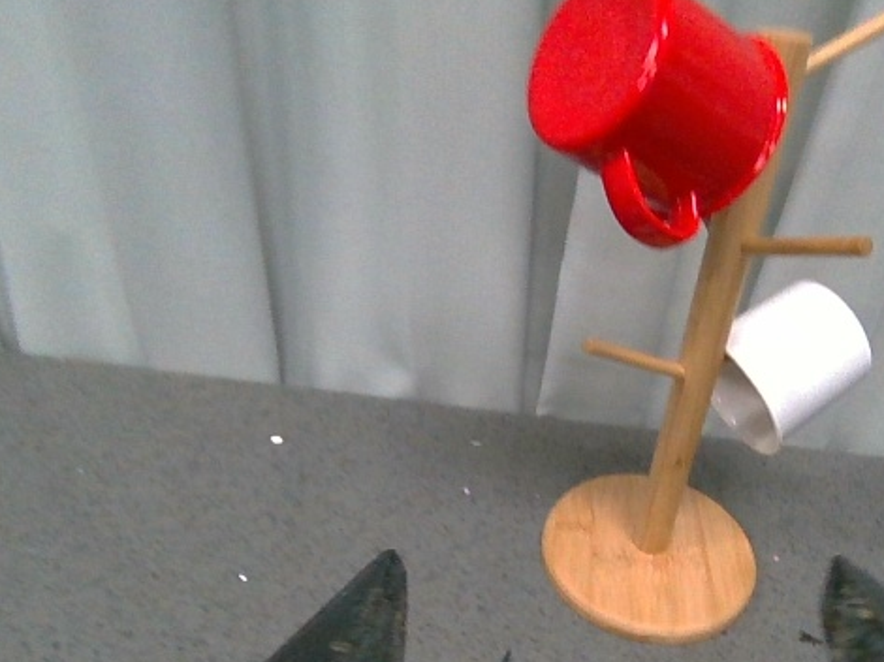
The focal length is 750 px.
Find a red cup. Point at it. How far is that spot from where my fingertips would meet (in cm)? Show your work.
Where the fingertips would meet: at (615, 579), depth ≈ 10.2 cm
Red cup: at (659, 96), depth ≈ 24.1 cm
Ahead = object depth − fingertip depth = 24.1 − 10.2 = 13.9 cm
Right of the fingertips ≈ 2.9 cm
Down from the fingertips ≈ -13.0 cm
Straight-line distance = √(ahead² + right² + down²) = √(13.9² + 2.9² + (-13.0)²) = 19.3 cm
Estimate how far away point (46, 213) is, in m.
0.50
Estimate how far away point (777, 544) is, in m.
0.49
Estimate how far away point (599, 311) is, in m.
0.50
